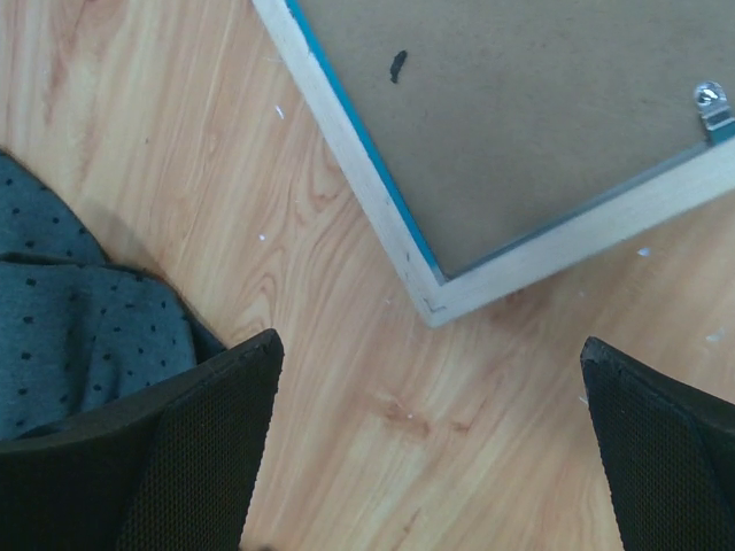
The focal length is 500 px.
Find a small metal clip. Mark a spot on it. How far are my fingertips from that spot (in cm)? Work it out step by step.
Where the fingertips would meet: pixel (430, 342), depth: about 14.9 cm
Small metal clip: pixel (719, 121), depth: about 15.6 cm
Forward = object depth - fingertip depth = 15.6 - 14.9 = 0.7 cm
Right of the fingertips: about 9.2 cm
Down from the fingertips: about -6.9 cm
Straight-line distance = sqrt(forward^2 + right^2 + down^2) = sqrt(0.7^2 + 9.2^2 + (-6.9)^2) = 11.5 cm
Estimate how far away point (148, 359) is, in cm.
30.7
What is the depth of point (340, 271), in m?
0.243
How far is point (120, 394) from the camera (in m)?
0.316
